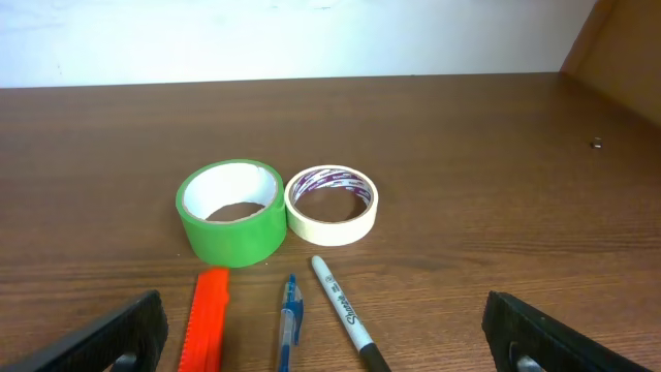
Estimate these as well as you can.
(1) how far left right up down to get on the black marker at (347, 315)
Solution: 0.5 inches to the right, then 4.5 inches down
(2) Test item: indicate whether the green tape roll at (230, 211) is located left or right of the gripper.
Solution: left
(3) to get to the blue pen at (287, 332), which way does the gripper go and how far on each axis
Solution: 1.1 inches to the left, then 4.7 inches down, then 3.9 inches forward
(4) How far is it, along the gripper's heading, from the fingertips to the black marker at (347, 315)?
Solution: 4.3 inches
(5) Find: distance between gripper tips and the cream tape roll at (332, 205).
Solution: 9.9 inches
